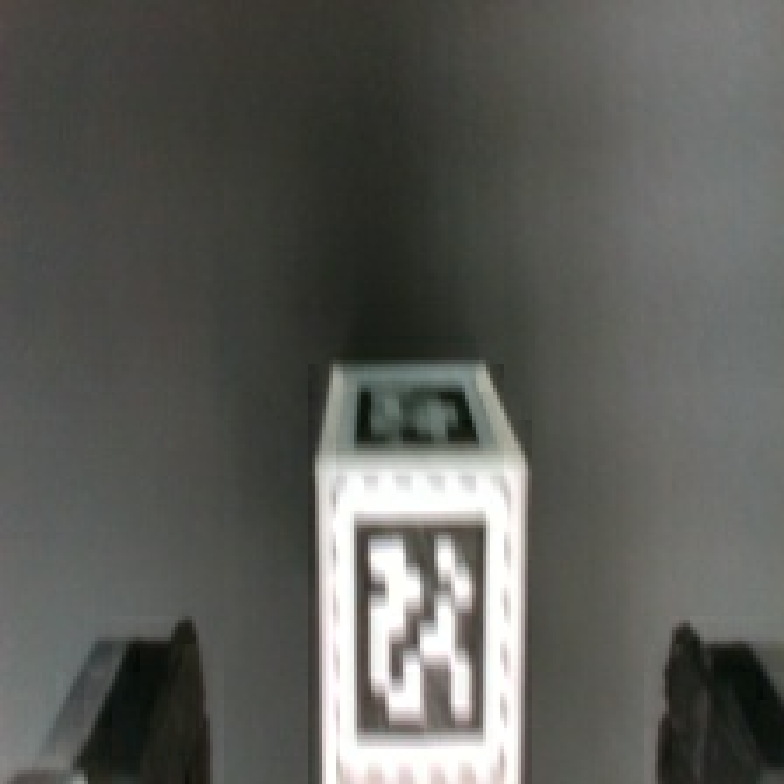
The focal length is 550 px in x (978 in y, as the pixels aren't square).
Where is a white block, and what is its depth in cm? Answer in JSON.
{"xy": [421, 470], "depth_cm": 8.1}
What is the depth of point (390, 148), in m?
0.105
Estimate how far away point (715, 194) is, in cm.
10.9
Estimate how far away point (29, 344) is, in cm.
10.6
